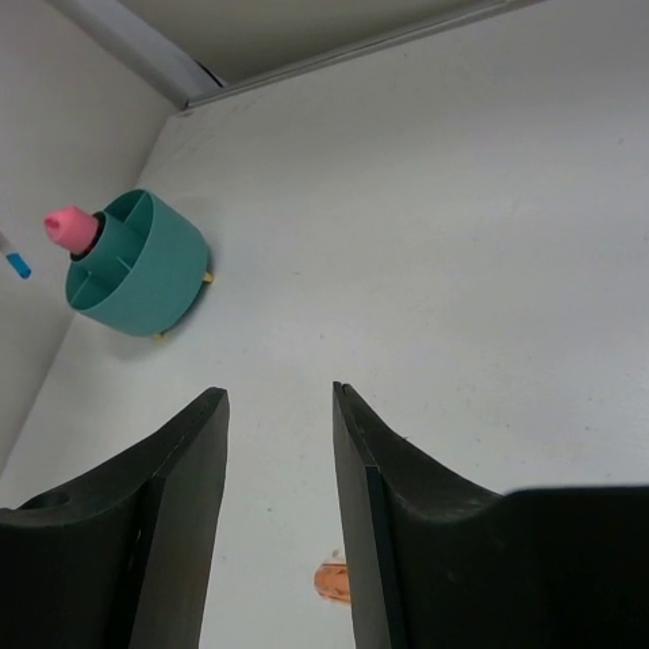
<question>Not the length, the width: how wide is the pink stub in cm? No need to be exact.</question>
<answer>5</answer>
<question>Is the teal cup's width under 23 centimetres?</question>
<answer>yep</answer>
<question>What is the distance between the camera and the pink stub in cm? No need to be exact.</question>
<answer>51</answer>
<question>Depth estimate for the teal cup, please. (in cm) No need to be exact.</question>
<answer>51</answer>
